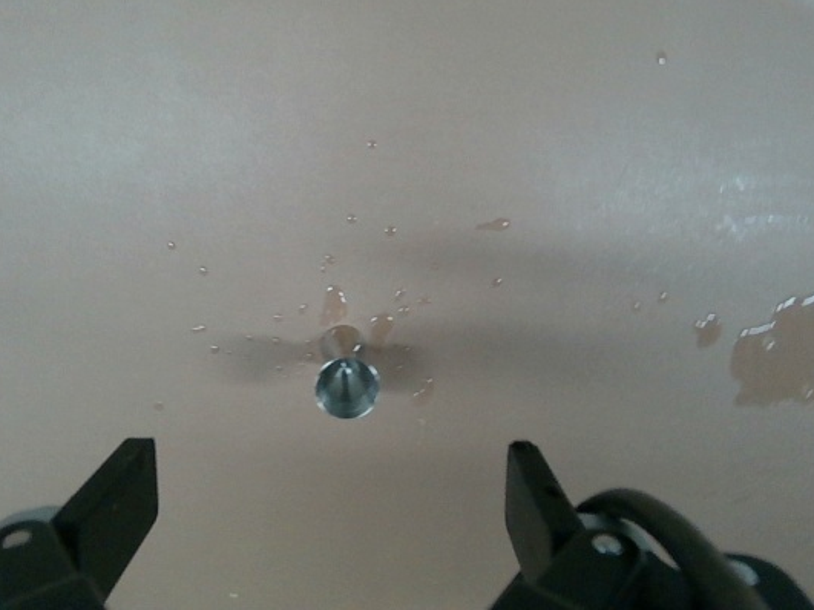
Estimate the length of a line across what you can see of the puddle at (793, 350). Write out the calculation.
Physical span ≈ 10.4 cm
Edges: (790, 300), (797, 401)
Span in pixels = sqrt((797 - 790)^2 + (401 - 300)^2) = 101 px
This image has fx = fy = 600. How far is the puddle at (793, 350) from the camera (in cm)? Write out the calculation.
Distance = focal length * physical span / span in pixels = 600 * 10.4 / 101 = 61.8 cm
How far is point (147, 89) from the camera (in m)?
0.515
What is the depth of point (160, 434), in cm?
54.6
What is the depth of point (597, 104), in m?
0.548
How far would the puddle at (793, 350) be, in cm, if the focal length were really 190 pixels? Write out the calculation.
Distance = focal length * physical span / span in pixels = 190 * 10.4 / 101 = 19.6 cm
